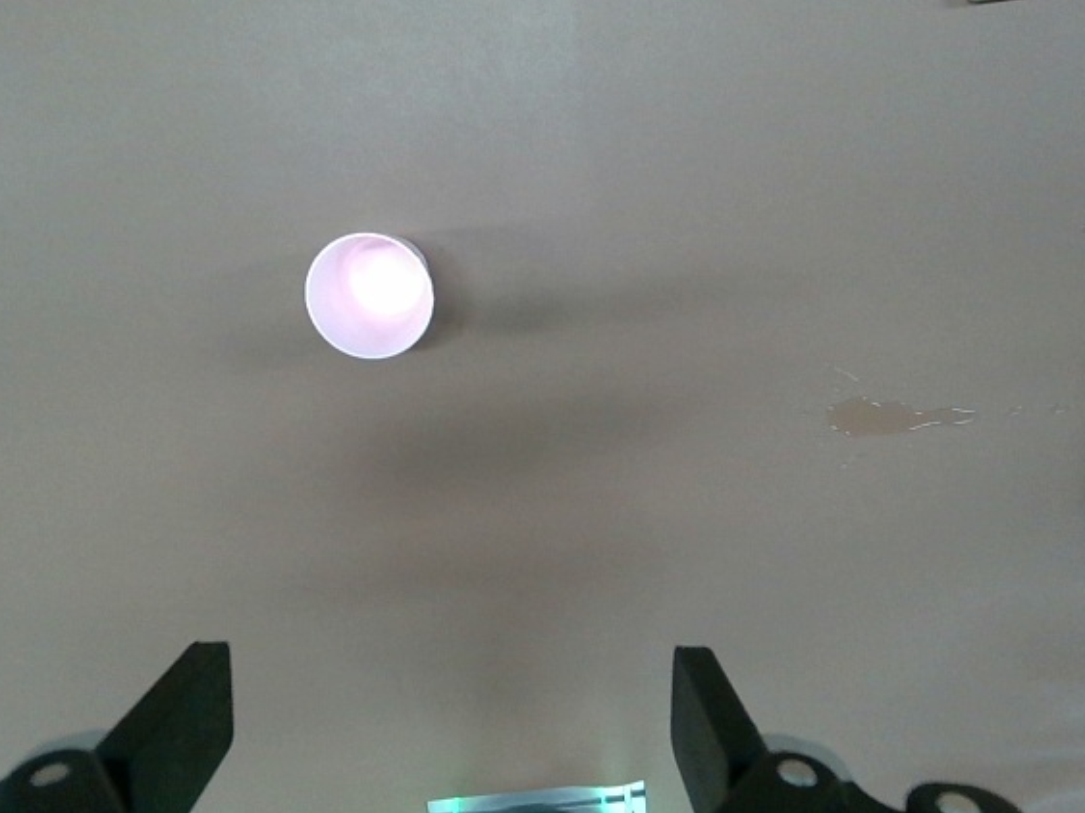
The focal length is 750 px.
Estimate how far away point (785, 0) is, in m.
0.472
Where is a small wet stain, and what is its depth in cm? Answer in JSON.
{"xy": [858, 419], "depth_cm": 55.8}
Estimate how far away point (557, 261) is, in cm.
52.0
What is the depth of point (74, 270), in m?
0.516
